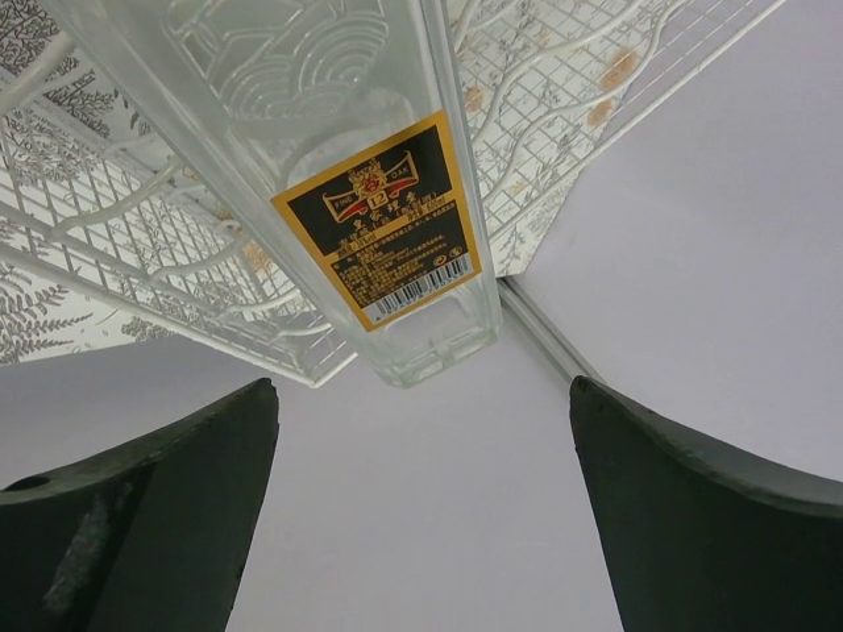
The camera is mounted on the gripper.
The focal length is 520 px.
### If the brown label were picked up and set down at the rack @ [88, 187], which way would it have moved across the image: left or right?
left

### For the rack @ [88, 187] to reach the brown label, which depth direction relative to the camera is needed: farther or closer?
closer

